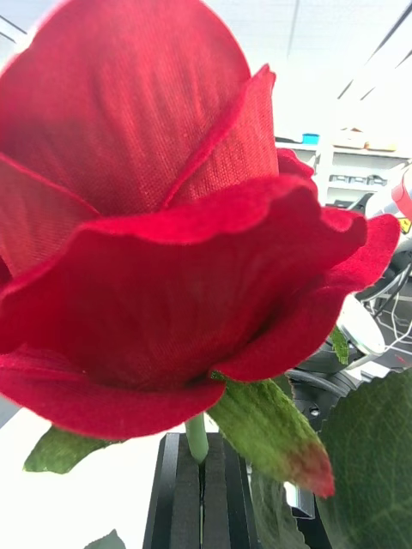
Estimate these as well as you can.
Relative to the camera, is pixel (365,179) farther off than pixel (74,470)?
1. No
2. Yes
2. Yes
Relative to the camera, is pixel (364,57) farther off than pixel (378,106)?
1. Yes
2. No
2. No
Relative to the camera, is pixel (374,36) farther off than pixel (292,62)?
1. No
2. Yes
1. No
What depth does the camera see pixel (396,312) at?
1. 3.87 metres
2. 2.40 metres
1. 3.87 metres
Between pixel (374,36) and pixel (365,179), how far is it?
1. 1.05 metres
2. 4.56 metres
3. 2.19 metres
3. 2.19 metres
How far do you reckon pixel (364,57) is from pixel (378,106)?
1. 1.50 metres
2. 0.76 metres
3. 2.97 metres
1. 1.50 metres
